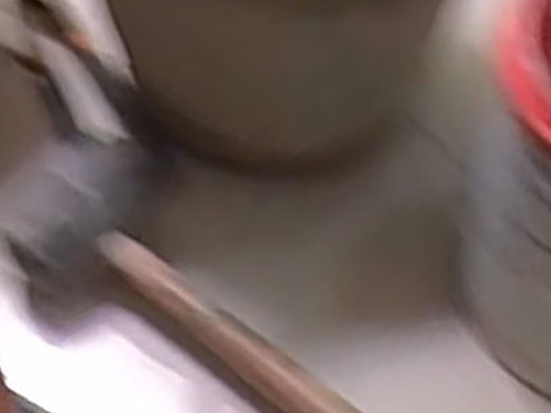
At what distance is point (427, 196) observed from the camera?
0.668m

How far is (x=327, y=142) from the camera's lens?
0.677 m

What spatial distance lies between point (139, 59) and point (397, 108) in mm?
167

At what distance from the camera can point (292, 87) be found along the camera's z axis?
2.037 ft

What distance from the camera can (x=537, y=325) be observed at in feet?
1.955

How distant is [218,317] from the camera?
579mm

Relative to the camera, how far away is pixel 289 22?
22.26 inches

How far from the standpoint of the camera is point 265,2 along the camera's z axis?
54.8 cm

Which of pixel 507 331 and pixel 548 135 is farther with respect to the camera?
pixel 507 331

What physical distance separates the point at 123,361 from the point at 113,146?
123 mm

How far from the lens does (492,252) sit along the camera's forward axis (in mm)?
615

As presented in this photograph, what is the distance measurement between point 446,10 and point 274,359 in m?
0.228

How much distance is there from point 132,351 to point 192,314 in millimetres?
54

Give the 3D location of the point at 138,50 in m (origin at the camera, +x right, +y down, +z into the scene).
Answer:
(-0.084, -0.096, 0.691)

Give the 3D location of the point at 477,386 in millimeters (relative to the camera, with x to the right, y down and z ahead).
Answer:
(113, 101, 603)

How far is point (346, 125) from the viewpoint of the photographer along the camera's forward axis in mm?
657

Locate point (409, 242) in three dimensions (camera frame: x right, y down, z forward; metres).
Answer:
(0.080, 0.022, 0.651)

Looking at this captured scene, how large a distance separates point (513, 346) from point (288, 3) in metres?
0.224

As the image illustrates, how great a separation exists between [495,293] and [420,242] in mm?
61
